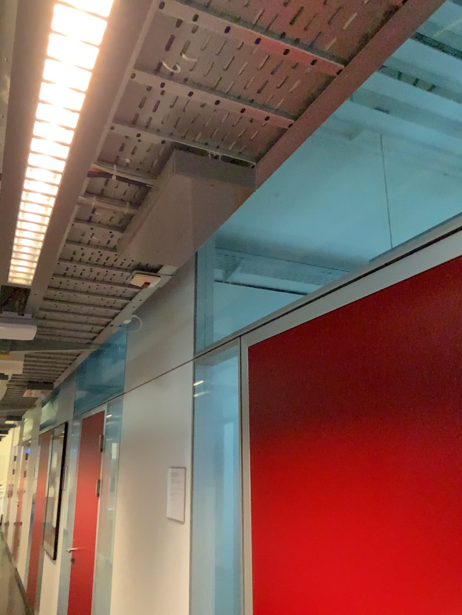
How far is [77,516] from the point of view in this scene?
4.16m

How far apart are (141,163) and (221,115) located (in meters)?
0.23

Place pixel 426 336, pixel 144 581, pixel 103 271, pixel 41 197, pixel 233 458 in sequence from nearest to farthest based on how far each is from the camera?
pixel 426 336
pixel 41 197
pixel 103 271
pixel 233 458
pixel 144 581

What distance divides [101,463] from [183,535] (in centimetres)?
219

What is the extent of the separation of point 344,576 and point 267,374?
63cm

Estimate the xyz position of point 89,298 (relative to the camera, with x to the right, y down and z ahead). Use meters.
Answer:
(-0.54, -0.01, 1.98)

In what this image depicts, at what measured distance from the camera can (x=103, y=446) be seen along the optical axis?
4.07 meters

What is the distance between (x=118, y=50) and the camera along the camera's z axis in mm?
699

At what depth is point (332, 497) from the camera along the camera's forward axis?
1.25m

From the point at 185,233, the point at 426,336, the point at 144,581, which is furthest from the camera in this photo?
the point at 144,581

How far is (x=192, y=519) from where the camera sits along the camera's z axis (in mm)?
2043

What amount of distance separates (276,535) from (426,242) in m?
0.92

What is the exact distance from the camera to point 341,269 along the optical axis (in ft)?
11.5

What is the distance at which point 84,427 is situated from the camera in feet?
14.1

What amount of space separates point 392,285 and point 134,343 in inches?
91.2

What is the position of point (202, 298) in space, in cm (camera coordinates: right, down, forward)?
(-13, -1, 234)

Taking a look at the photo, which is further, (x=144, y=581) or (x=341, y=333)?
(x=144, y=581)

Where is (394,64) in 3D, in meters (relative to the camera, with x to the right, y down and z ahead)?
(0.70, -1.01, 2.19)

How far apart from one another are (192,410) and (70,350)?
0.98 meters

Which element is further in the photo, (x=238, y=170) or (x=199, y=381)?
(x=199, y=381)

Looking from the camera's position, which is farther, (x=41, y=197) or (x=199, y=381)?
(x=199, y=381)

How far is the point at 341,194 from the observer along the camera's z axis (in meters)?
2.89

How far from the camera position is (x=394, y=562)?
41.2 inches
